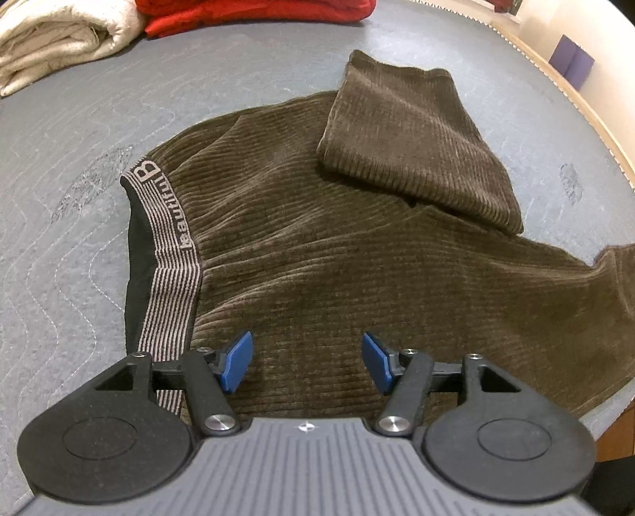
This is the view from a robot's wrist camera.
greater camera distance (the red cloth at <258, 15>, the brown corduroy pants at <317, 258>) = The red cloth.
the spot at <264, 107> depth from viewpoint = 349 mm.
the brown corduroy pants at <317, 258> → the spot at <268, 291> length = 52 mm.
